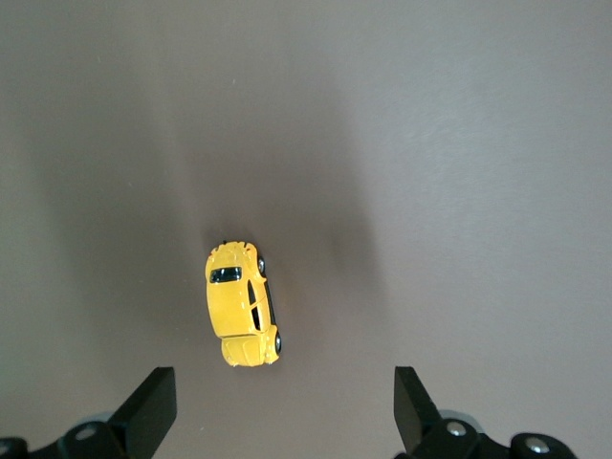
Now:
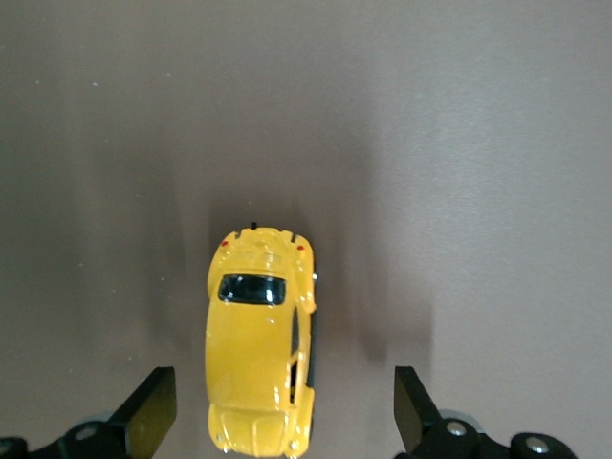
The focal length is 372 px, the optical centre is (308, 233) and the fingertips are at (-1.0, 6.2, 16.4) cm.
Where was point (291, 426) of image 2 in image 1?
[263, 344]
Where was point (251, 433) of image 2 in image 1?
[243, 352]
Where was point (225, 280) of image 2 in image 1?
[213, 272]
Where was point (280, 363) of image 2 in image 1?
[245, 308]
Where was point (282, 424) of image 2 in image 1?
[257, 343]
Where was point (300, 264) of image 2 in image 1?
[250, 258]
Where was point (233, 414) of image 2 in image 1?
[232, 342]
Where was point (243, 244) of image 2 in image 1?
[220, 252]
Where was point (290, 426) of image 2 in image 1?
[262, 344]
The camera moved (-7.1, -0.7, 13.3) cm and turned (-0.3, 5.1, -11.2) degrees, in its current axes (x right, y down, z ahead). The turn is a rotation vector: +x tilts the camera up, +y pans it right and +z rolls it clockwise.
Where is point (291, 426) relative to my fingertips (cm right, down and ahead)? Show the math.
Same point in image 1: (263, 344)
Lens distortion: small
Without the rotation = (263, 344) rotated by (0.3, -5.1, 11.2) degrees = (208, 330)
Parallax in y = 330 - 426 = -96 px
Pixels from centre = 330 - 233 = 97 px
Depth = (focal length * move down - pixels from centre * move ahead) / parallax = (372 * (-0.7) - 97 * 13.3) / (-96) = (-260.4 - 1290.1) / (-96) = -1550.5 / (-96) = 16.2 cm
Right of the camera = (x - centre x) * depth / focal length = (291 - 308) * 16.2 / 372 = -0.7 cm
Down from the camera = (y - centre y) * depth / focal length = (426 - 233) * 16.2 / 372 = 8.4 cm
Offset = (right, down, depth) - fingertips = (-0.7, 8.4, 16.2) - (-1.0, 6.2, 16.4) = (0.3, 2.2, -0.2) cm
Is that point where the fingertips would close? no
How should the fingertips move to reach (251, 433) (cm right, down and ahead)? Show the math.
Same point in image 1: (243, 352)
Lens distortion: small
Without the rotation = (243, 352) rotated by (0.3, -5.1, 11.2) degrees = (186, 334)
Parallax in y = 334 - 433 = -99 px
Pixels from centre = 334 - 233 = 101 px
Depth = (focal length * move down - pixels from centre * move ahead) / parallax = (372 * (-0.7) - 101 * 13.3) / (-99) = (-260.4 - 1343.3) / (-99) = -1603.7 / (-99) = 16.2 cm
Right of the camera = (x - centre x) * depth / focal length = (251 - 308) * 16.2 / 372 = -2.5 cm
Down from the camera = (y - centre y) * depth / focal length = (433 - 233) * 16.2 / 372 = 8.7 cm
Offset = (right, down, depth) - fingertips = (-2.5, 8.7, 16.2) - (-1.0, 6.2, 16.4) = (-1.5, 2.5, -0.2) cm
Is that point where the fingertips would close? no
